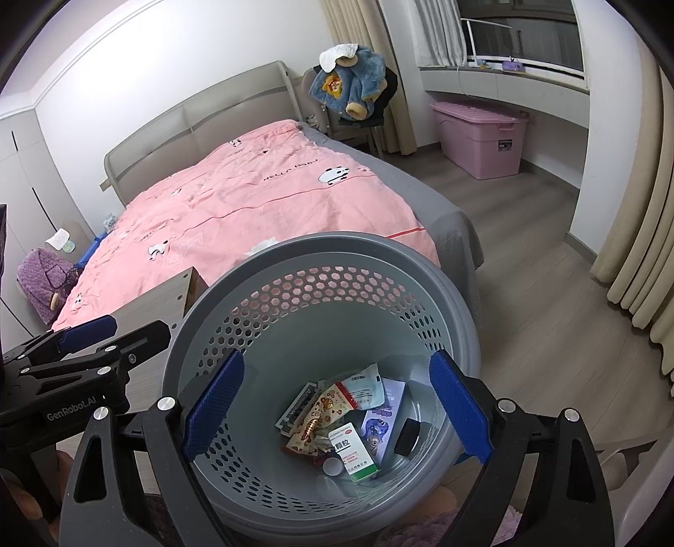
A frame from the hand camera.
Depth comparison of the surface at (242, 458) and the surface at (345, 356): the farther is the surface at (345, 356).
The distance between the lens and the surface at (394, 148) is 187.7 cm.
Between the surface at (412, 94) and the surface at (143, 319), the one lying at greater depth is the surface at (412, 94).
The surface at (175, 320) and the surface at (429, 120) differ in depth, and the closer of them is the surface at (175, 320).
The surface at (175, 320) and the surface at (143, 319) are 8.2 cm apart.
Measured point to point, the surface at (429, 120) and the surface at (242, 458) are 234.9 cm apart.
